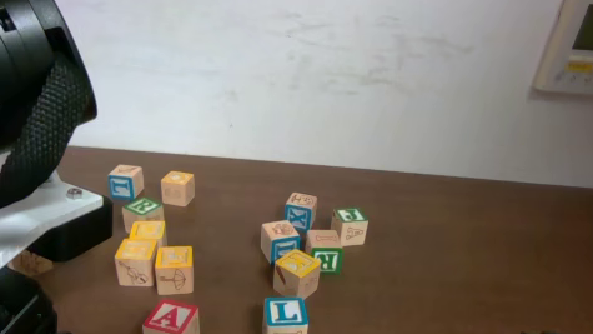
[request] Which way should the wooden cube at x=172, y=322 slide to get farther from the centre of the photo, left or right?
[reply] left
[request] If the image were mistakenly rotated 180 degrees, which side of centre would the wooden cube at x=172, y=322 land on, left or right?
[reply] right
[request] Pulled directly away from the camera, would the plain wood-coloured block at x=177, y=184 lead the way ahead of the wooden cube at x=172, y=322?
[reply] yes
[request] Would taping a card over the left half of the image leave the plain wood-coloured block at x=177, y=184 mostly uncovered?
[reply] no
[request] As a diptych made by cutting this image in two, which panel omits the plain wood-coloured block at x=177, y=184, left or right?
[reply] right
